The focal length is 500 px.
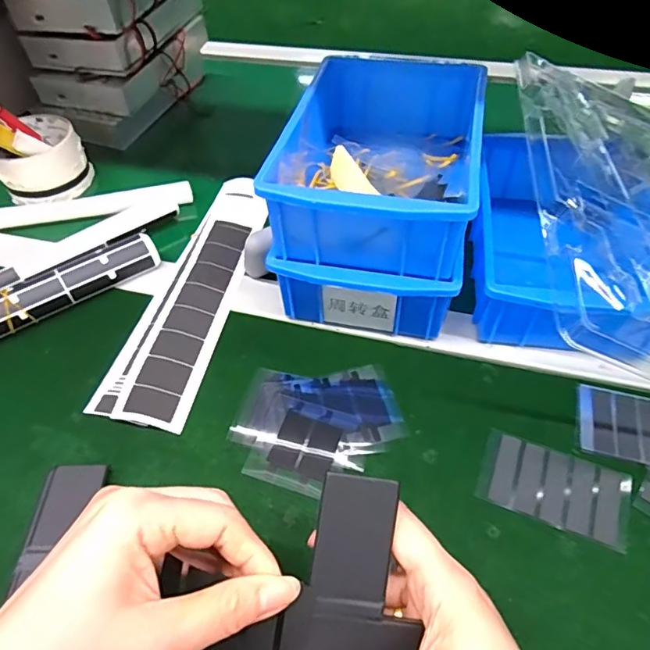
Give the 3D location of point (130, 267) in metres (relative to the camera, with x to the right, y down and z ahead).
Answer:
(-0.167, -0.049, 0.430)

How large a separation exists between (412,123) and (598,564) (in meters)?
0.367

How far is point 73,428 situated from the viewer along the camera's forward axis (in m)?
0.350

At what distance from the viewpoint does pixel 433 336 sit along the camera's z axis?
1.232ft

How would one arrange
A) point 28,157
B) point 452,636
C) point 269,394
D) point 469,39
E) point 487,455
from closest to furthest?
point 452,636 → point 487,455 → point 269,394 → point 28,157 → point 469,39

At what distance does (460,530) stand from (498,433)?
7.2 centimetres

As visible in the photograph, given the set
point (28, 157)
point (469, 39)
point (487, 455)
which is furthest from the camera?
point (469, 39)

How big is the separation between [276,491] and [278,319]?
0.469 ft

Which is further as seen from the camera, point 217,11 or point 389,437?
point 217,11

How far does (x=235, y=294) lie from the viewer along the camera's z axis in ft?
1.385

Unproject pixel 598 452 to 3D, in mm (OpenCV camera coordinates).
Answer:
(176, 82, 323)

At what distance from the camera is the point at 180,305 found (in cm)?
40.6

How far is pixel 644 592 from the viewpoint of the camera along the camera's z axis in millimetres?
273

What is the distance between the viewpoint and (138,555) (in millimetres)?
191

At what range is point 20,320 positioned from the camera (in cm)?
39.9

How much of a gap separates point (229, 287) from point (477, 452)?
236mm

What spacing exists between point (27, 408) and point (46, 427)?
0.023m

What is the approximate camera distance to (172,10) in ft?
1.966

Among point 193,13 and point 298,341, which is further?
point 193,13

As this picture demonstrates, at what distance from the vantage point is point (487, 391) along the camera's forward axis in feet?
1.171

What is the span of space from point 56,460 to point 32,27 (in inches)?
18.63

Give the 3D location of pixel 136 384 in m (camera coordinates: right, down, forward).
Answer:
(-0.134, 0.043, 0.357)

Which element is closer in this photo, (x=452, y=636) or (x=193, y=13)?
(x=452, y=636)
